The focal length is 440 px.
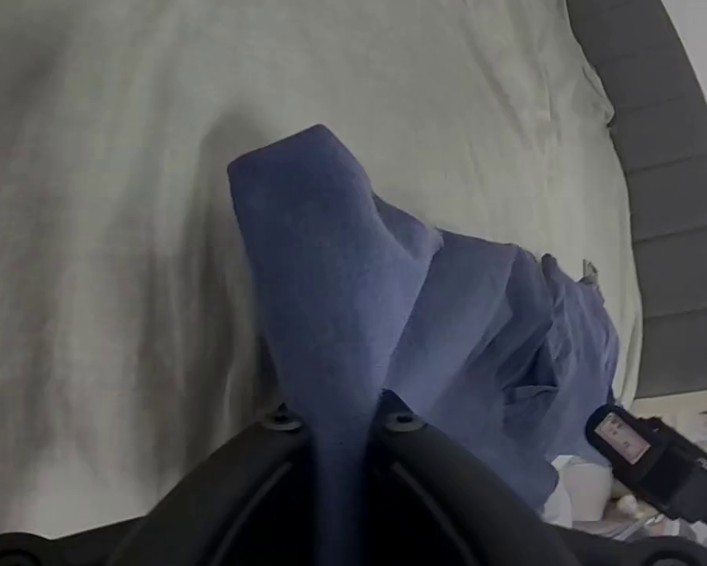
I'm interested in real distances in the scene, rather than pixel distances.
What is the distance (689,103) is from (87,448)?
1.15m

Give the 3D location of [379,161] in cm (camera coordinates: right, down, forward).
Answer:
(1.2, -5.5, 19.5)

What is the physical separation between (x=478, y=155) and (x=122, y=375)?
26.9 centimetres

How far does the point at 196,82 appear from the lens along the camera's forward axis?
0.385ft

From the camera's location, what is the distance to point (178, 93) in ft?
0.37

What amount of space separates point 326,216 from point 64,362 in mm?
72

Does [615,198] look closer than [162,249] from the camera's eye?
No

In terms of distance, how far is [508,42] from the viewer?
39.5 cm

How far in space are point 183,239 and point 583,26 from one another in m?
1.25

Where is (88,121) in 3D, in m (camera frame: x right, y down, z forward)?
(-0.066, -0.037, 0.091)

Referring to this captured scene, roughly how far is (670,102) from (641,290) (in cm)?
44.2

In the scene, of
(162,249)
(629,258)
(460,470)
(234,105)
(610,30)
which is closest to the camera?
(460,470)

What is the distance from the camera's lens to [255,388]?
0.427ft

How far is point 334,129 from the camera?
17.0 cm

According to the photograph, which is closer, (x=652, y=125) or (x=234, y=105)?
(x=234, y=105)

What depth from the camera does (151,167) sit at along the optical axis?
106 millimetres

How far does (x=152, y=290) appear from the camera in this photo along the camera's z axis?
4.14 inches

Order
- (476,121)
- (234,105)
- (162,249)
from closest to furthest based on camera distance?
(162,249) → (234,105) → (476,121)

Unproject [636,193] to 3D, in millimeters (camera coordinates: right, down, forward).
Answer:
(623, -169, 832)

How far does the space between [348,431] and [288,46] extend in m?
0.14

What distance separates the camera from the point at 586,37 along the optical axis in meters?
0.94

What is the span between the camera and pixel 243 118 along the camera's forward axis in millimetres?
133

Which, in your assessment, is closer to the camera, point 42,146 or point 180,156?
point 42,146
